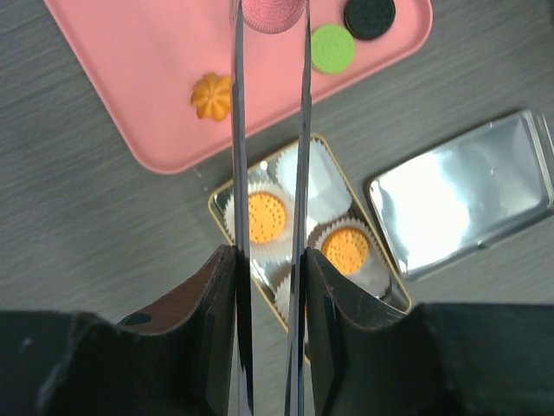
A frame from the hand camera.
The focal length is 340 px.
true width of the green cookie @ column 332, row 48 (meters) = 0.040
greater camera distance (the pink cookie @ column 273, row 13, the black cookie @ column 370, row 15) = black cookie
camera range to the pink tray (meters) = 0.305
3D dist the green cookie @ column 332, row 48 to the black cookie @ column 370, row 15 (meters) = 0.043
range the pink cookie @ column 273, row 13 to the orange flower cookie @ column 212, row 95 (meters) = 0.151
